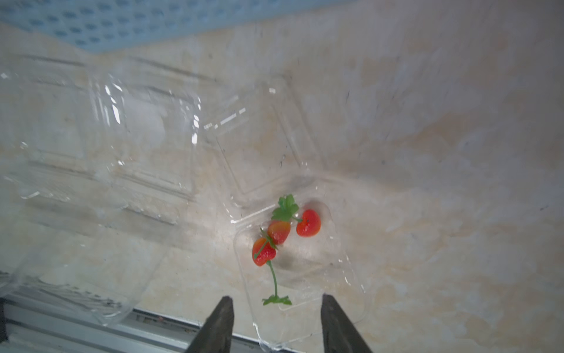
Input: The container @ <267, 163>: how far above or below the gripper axis, as the wrist camera sees it?
Output: 1.6 cm up
Input: In 3D, how far are the fingertips from the strawberry @ <308, 227>?
Output: 9.8 cm
Input: Distance of the container @ <267, 163> from the lens?
Output: 19.5 cm
Input: Please say whether the container @ <267, 163> lies to the right of the robot's hand.
Output: no
